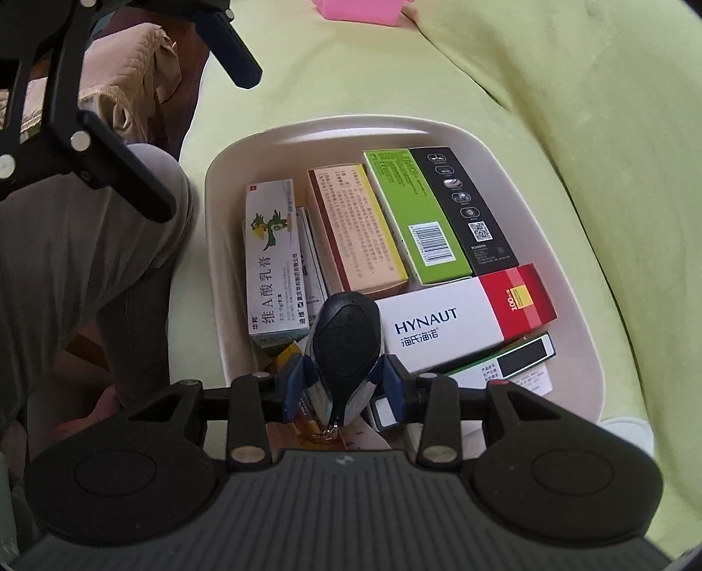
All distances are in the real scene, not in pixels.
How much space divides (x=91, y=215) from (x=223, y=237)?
0.504 ft

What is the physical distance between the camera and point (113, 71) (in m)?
0.449

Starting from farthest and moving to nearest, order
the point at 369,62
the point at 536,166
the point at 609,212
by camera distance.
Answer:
1. the point at 369,62
2. the point at 536,166
3. the point at 609,212

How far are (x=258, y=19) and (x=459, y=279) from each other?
816 millimetres

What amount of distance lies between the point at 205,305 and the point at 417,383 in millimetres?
231

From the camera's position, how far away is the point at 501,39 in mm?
469

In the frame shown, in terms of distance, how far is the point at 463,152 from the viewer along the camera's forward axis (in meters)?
0.264

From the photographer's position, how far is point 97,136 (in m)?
0.076

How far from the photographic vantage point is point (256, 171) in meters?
0.247

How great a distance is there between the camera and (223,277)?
188mm

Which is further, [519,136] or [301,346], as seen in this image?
[519,136]

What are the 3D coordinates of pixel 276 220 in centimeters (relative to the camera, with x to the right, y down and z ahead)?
(-4.9, -4.4, 23.6)

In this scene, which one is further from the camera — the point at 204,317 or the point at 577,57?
the point at 577,57

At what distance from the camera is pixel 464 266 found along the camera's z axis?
0.208m

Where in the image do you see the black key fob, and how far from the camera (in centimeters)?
(349, 338), 14.5 centimeters

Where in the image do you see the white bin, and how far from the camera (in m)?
(584, 365), 0.183 m

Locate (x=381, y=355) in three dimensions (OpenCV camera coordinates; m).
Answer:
(0.017, 0.033, 0.145)

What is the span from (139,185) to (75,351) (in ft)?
1.834

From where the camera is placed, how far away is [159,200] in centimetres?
10.6
